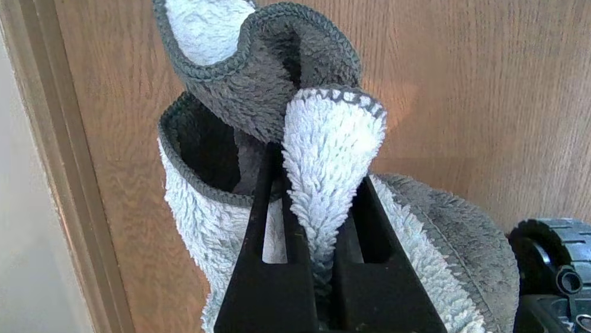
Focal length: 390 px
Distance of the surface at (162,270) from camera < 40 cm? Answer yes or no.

No.

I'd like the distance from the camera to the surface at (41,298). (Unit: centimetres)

41.4

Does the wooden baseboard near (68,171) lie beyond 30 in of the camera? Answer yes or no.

No.

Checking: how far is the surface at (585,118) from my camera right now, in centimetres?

49.0

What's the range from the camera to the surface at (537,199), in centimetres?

53.7

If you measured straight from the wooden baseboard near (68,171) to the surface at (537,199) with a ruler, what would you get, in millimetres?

599

